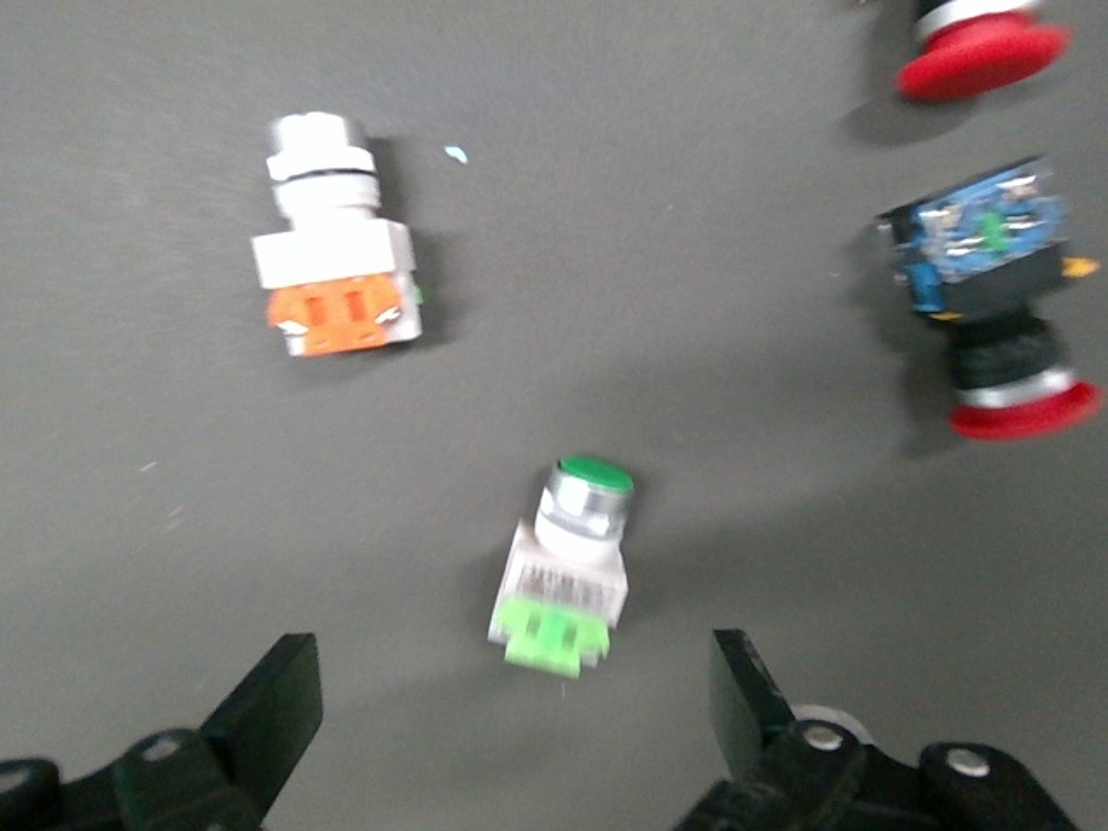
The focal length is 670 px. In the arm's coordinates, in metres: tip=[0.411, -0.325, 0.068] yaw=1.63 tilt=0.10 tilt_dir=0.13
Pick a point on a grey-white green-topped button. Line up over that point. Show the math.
Grey-white green-topped button: pixel (561, 579)
Spot straight below the gripper: (524, 601)
Offset right in the picture ≈ 0.012 m
Offset up in the picture ≈ 0.007 m
Picture right, in the arm's axes = (cos(yaw), sin(yaw)) = (cos(1.63), sin(1.63)) = (-0.059, 0.998)
Picture up, in the arm's axes = (-sin(yaw), cos(yaw)) = (-0.998, -0.059)
Move = offset right · picture right + offset up · picture up = 0.012 · (-0.059, 0.998) + 0.007 · (-0.998, -0.059) = (-0.008, 0.012) m
New position = tip + move = (0.411, -0.325) + (-0.008, 0.012) = (0.403, -0.313) m
Length of the move = √((-0.008)² + 0.012²) = 0.014 m
Lined up to begin with (within 0.02 m)? 0.014 < 0.02, so yes
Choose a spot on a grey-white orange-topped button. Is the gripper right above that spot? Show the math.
Grey-white orange-topped button: pixel (336, 258)
Spot straight below the gripper: (524, 601)
Offset right in the picture ≈ -0.048 m
Offset up in the picture ≈ 0.103 m
Picture right, in the arm's axes = (cos(yaw), sin(yaw)) = (cos(1.63), sin(1.63)) = (-0.059, 0.998)
Picture up, in the arm's axes = (-sin(yaw), cos(yaw)) = (-0.998, -0.059)
Move = offset right · picture right + offset up · picture up = -0.048 · (-0.059, 0.998) + 0.103 · (-0.998, -0.059) = (-0.100, -0.054) m
New position = tip + move = (0.411, -0.325) + (-0.100, -0.054) = (0.311, -0.379) m
Length of the move = √((-0.100)² + (-0.054)²) = 0.114 m
Lined up (within 0.02 m)? 0.114 ≥ 0.02, so no
